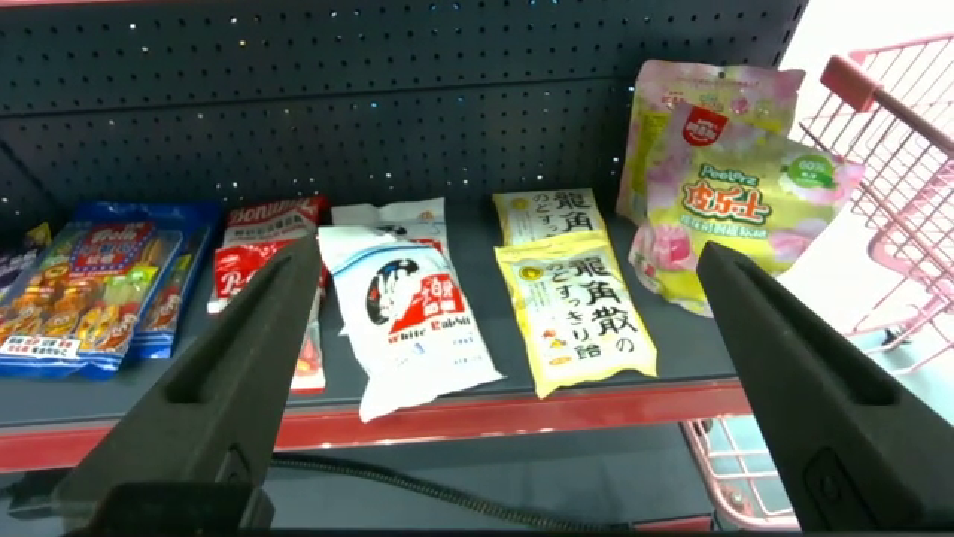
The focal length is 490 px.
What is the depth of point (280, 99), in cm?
51.8
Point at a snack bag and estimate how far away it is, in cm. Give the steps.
Pixel: (588, 340)
Edges: (520, 328), (627, 296)
Span in pixels = sqrt((627 - 520)**2 + (328 - 296)**2) = 112 px
Physical span ~ 11.6 cm
Distance from the camera = focal length * physical span / span in pixels = 490 * 11.6 / 112 = 50.8 cm
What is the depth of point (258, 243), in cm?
53.1
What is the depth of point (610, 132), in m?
0.575
